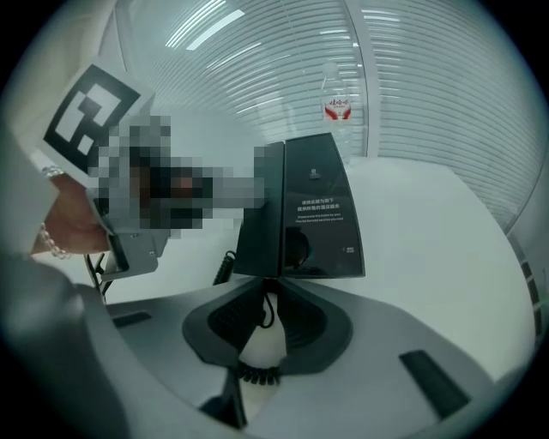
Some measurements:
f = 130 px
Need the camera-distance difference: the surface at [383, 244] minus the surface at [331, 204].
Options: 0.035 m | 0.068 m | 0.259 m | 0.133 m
0.035 m
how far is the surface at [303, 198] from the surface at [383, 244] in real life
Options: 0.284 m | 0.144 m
0.144 m
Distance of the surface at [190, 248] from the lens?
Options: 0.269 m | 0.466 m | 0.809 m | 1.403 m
0.269 m
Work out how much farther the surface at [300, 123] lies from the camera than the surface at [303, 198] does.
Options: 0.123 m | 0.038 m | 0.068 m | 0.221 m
0.221 m
